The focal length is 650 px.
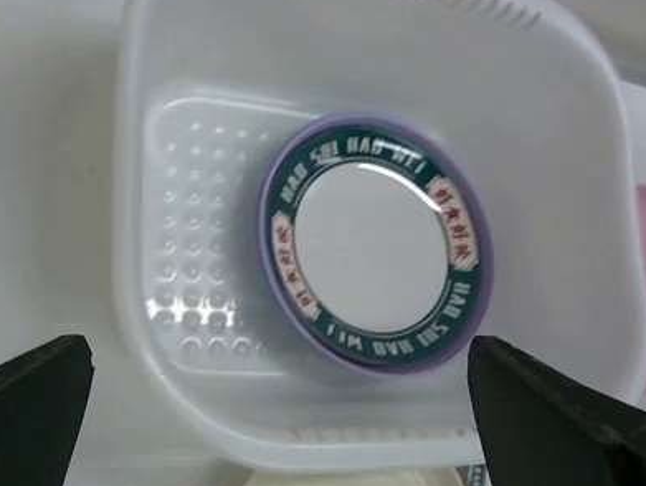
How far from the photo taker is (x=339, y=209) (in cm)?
49.7

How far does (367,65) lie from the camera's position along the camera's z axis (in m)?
0.460

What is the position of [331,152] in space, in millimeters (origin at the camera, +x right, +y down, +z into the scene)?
(6, -67, 488)

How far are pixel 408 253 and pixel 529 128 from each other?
13.2 cm

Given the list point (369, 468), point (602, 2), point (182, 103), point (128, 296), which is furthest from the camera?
point (602, 2)

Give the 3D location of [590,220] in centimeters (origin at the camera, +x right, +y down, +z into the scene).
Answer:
(19.6, -1.6, 47.7)

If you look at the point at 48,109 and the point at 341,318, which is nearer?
the point at 48,109

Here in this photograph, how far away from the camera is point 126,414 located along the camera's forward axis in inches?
15.71

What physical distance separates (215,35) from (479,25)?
170 mm

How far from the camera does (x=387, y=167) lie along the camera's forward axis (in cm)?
51.5

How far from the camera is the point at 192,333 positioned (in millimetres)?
429

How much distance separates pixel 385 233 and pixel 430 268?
0.156ft

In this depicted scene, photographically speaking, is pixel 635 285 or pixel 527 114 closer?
pixel 635 285

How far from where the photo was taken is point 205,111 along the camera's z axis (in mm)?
464

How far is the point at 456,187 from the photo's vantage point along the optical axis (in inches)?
20.67

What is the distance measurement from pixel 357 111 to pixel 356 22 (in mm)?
93

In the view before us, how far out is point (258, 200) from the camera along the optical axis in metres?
0.440

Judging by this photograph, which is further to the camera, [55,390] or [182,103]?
[182,103]

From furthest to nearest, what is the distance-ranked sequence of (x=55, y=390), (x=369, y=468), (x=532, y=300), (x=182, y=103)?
(x=532, y=300)
(x=182, y=103)
(x=369, y=468)
(x=55, y=390)

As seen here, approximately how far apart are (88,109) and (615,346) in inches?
15.24

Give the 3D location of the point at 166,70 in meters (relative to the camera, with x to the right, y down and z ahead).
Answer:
(-0.101, -0.110, 0.419)

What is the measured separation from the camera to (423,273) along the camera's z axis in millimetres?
520

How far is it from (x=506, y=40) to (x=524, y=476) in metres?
0.383
